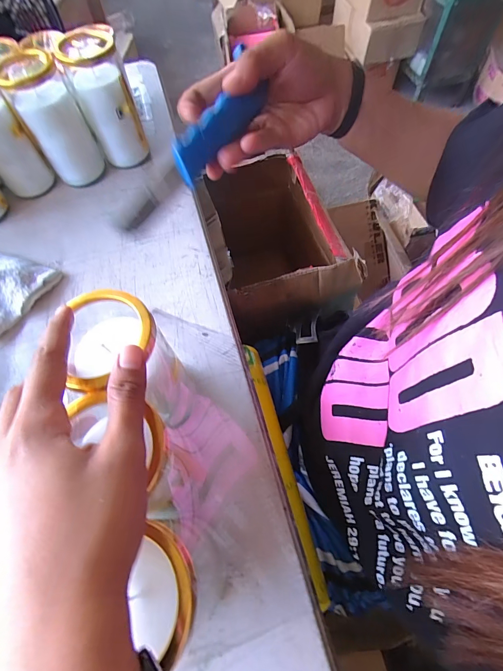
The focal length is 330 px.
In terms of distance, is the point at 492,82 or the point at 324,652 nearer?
the point at 324,652

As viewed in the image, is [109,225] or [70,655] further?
[109,225]

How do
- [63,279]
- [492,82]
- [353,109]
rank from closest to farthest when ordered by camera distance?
[353,109]
[63,279]
[492,82]

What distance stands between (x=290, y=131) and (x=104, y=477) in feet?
0.968

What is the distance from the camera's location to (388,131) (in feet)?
1.106

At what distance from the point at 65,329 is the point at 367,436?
0.260 metres

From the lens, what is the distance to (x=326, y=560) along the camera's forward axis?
1.202 ft

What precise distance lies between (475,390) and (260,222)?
0.787 m

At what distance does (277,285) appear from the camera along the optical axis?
19.51 inches

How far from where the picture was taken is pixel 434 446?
0.674 ft

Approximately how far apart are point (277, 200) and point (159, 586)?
32.09 inches

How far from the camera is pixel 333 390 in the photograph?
1.165ft

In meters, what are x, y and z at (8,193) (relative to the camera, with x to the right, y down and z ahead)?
(-0.346, -0.202, 0.472)

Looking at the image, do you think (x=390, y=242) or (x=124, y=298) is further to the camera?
(x=390, y=242)

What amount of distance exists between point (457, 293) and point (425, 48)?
6.546ft

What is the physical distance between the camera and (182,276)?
1.307ft

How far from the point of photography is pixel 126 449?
15.0 centimetres

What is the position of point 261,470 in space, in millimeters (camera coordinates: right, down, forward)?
(11, 153, 376)

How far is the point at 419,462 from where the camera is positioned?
0.215 m

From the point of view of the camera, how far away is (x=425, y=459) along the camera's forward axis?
0.690 ft

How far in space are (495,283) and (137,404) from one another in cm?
20.5

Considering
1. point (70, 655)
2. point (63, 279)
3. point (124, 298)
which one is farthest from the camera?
point (63, 279)

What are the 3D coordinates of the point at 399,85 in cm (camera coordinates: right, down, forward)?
(78.2, -131.8, 174.6)
